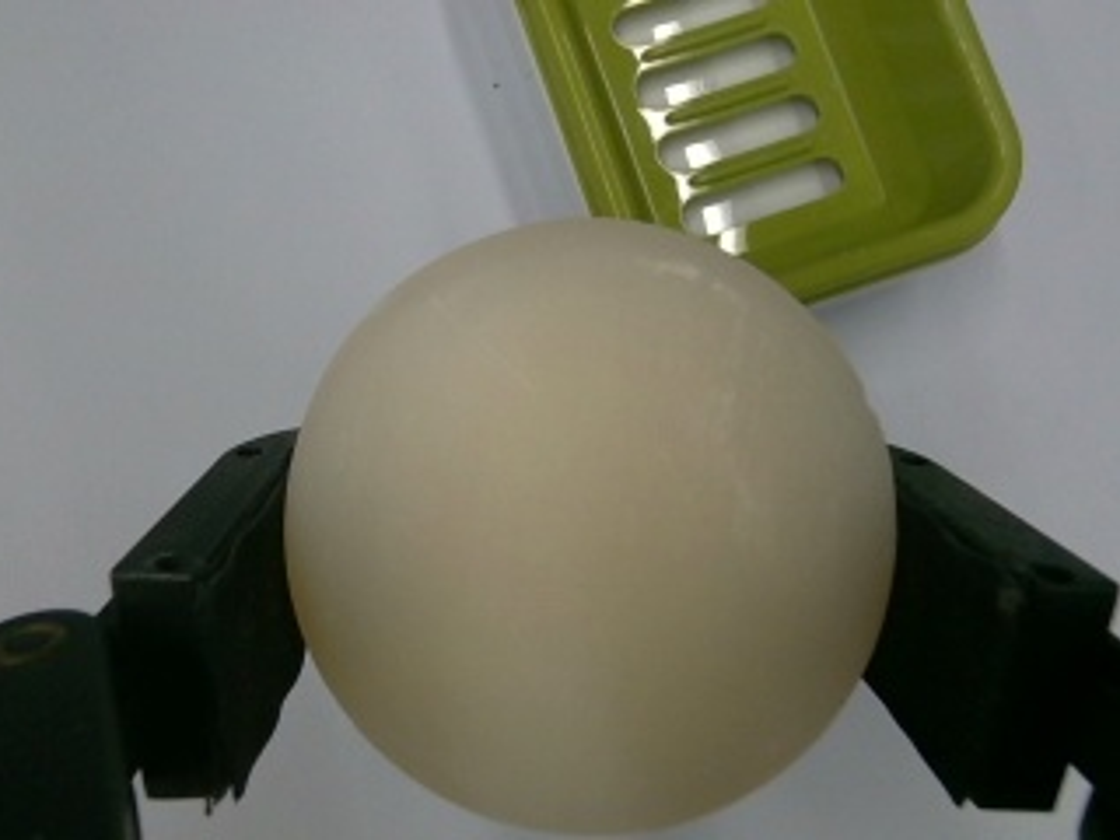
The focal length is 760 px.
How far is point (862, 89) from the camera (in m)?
0.189
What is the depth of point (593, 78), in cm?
19.1
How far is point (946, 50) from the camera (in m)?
0.169
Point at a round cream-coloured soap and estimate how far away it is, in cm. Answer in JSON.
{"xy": [593, 498], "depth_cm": 6.8}
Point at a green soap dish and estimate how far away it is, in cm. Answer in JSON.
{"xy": [789, 127], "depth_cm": 19.3}
